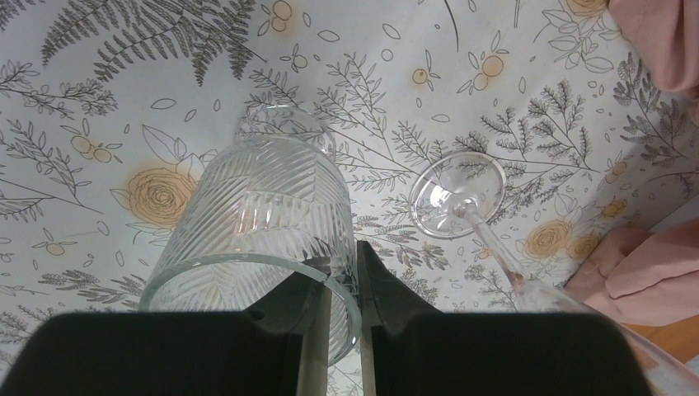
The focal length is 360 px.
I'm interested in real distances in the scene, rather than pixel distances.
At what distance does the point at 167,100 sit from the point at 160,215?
7.3 centimetres

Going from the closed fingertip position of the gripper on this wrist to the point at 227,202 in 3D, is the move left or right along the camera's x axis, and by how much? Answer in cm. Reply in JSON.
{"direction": "left", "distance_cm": 3.8}

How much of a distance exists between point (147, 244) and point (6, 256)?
0.080m

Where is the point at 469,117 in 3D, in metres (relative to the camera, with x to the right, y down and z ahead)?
(0.071, -0.050, 0.212)

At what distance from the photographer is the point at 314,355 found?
7.5 centimetres

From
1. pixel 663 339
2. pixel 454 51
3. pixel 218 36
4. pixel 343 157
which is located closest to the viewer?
pixel 218 36

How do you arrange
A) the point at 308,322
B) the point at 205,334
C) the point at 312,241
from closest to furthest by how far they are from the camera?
the point at 205,334
the point at 308,322
the point at 312,241

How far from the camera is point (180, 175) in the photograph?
20.1 centimetres

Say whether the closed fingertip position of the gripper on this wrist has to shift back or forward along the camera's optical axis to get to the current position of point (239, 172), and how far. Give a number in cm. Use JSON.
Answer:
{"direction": "back", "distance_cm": 2.2}

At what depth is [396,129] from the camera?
20.8 centimetres

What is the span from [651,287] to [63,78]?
1.178ft

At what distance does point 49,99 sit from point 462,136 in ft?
0.723

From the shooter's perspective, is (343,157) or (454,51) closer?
(454,51)

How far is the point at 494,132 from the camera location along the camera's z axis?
0.221 metres

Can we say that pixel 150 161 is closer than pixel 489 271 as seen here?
Yes

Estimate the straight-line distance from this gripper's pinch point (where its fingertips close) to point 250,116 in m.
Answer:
0.092

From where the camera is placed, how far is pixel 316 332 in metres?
0.080

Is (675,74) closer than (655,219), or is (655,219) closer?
(675,74)

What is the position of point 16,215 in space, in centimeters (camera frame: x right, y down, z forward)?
(-18.9, 0.8, 19.8)

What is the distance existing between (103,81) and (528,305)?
0.748 ft

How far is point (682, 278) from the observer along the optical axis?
8.55 inches

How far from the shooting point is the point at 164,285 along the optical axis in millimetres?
108

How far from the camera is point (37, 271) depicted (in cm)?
22.0

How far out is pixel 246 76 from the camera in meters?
0.179

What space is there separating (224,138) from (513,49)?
0.548ft

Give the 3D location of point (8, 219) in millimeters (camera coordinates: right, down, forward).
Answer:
(-194, 10, 198)

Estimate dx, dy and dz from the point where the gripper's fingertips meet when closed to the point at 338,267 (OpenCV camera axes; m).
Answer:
(-0.002, 0.002, -0.040)
